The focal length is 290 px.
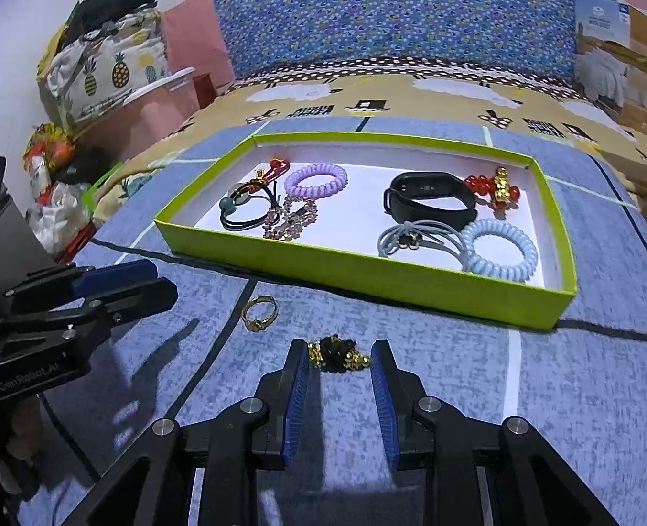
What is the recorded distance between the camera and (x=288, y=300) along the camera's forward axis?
167 millimetres

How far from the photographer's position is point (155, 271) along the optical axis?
0.571 feet

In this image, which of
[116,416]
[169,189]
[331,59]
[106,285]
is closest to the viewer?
[116,416]

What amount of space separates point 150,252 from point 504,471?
0.900ft

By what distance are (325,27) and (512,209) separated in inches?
51.97

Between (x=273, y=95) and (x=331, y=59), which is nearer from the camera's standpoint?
(x=273, y=95)

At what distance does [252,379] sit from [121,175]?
777 mm

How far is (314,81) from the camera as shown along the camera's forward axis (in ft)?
3.048

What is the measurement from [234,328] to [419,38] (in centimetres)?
136.8

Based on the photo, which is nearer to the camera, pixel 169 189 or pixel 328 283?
pixel 328 283

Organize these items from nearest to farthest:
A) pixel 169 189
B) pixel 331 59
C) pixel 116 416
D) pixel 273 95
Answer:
pixel 116 416 < pixel 169 189 < pixel 273 95 < pixel 331 59

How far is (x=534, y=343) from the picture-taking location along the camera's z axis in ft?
0.392

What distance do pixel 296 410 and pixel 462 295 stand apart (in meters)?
0.094

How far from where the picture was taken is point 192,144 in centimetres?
60.7

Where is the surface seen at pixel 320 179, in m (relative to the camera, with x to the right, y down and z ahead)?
(-0.003, -0.075, 0.257)

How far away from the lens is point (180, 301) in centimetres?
18.1

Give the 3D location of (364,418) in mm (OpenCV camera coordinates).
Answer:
(17, 67, 115)

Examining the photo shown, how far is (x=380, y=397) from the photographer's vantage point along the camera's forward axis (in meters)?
0.091

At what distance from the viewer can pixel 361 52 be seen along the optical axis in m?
1.072

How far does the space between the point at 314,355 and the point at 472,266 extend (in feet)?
0.335

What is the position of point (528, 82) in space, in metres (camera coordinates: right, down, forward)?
(0.818, -0.757, 0.811)

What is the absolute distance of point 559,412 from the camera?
0.091 m

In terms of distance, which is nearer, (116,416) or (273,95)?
(116,416)
